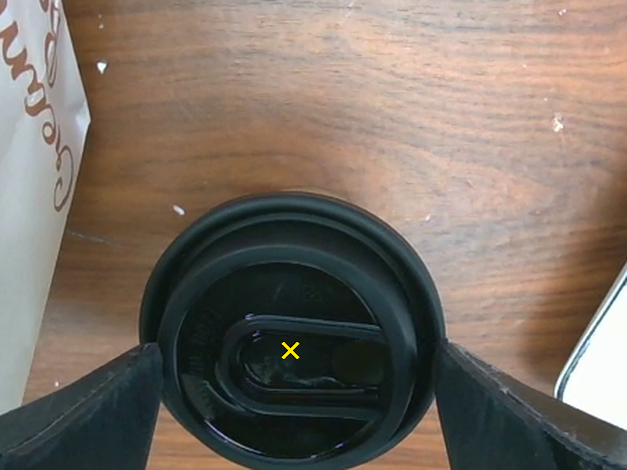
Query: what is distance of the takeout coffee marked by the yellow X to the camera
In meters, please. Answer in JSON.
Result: {"value_m": 0.153}
